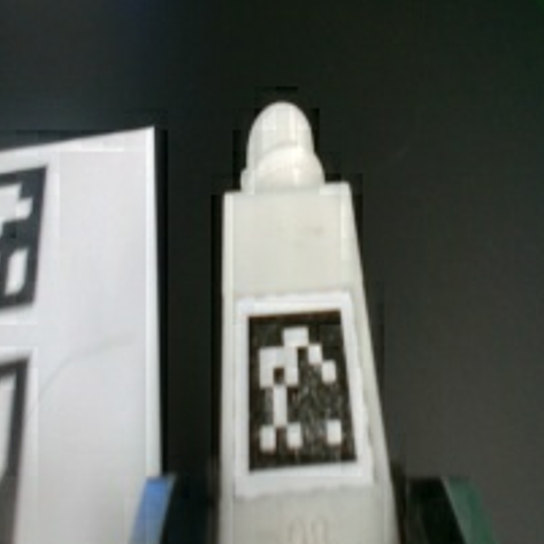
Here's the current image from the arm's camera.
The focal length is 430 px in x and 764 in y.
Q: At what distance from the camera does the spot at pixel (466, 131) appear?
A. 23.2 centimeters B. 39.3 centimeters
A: A
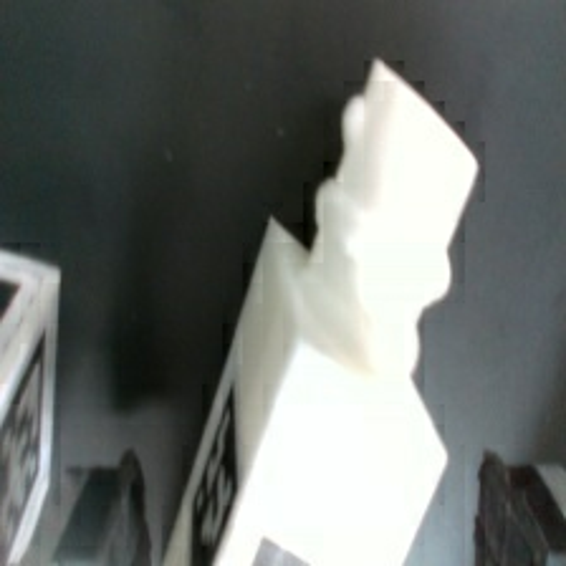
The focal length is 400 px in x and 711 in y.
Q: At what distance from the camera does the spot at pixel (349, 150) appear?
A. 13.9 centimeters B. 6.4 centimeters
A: B
